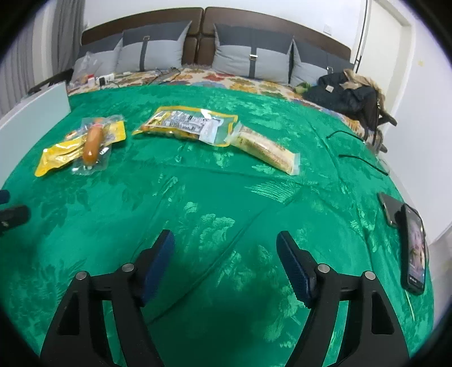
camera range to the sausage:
6.8 in
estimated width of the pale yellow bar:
1.1 in
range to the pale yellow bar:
8.3 in
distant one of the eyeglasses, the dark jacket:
The dark jacket
